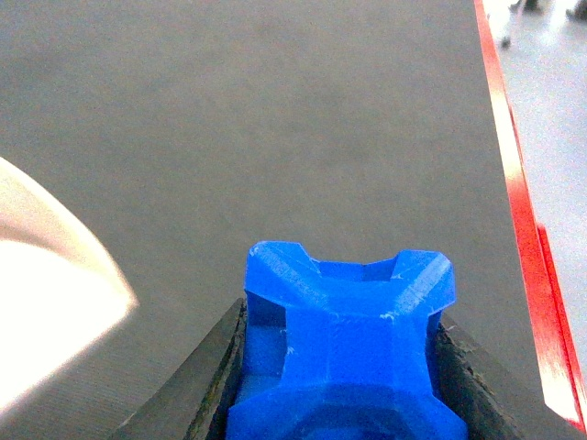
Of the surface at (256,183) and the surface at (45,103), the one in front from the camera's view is the surface at (256,183).
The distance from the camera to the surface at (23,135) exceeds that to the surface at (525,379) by 196 mm.
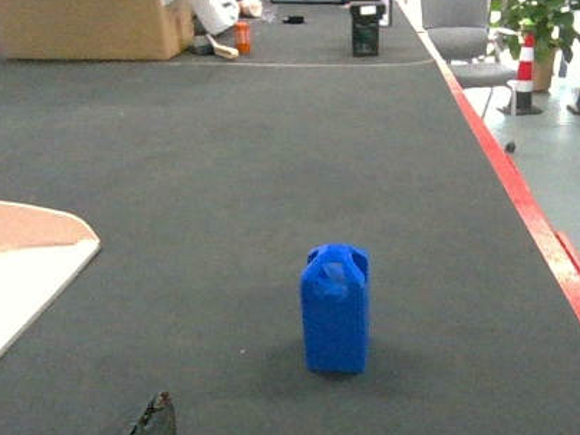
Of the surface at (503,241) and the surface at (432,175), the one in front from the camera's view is the surface at (503,241).
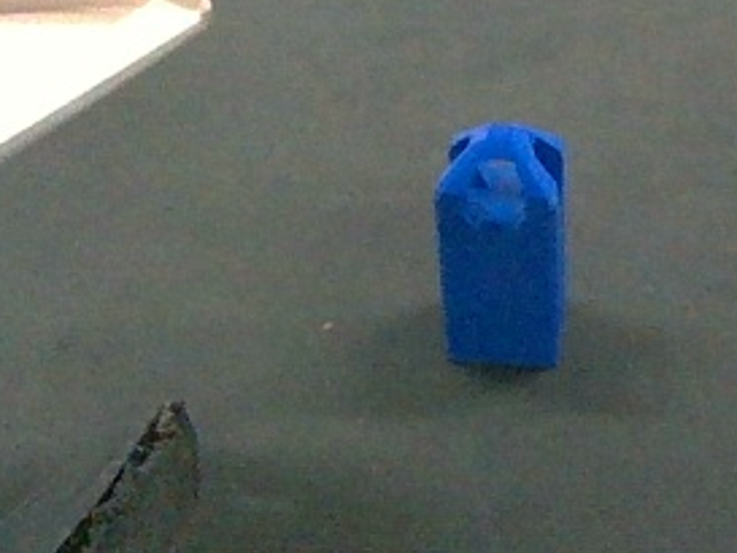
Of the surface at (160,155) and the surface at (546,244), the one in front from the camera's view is the surface at (546,244).
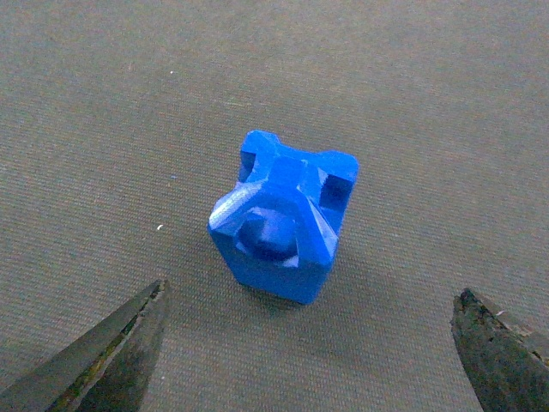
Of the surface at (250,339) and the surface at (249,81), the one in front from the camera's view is the surface at (250,339).
